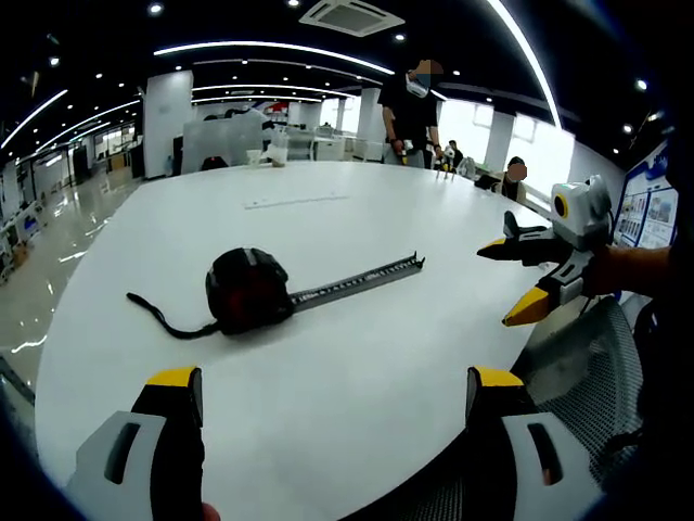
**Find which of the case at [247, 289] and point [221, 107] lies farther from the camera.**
point [221, 107]

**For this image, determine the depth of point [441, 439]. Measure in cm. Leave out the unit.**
15.3

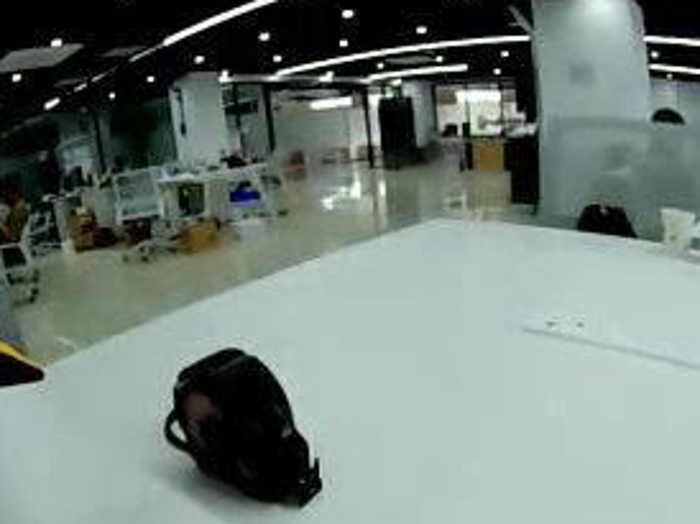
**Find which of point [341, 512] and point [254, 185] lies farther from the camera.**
point [254, 185]

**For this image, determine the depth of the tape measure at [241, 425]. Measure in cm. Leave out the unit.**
31.0

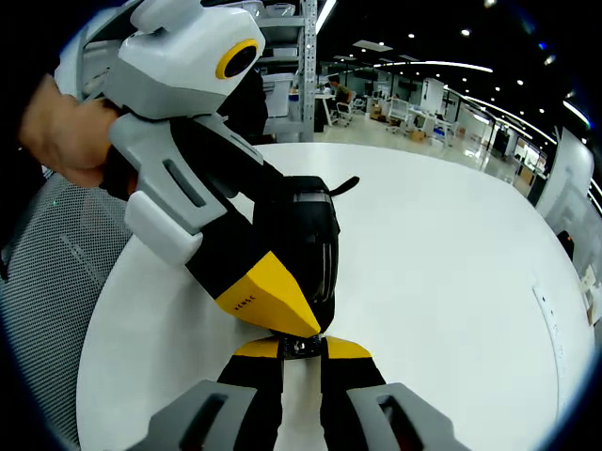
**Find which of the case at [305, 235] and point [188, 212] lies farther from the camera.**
case at [305, 235]

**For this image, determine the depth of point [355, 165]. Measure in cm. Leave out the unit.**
34.3

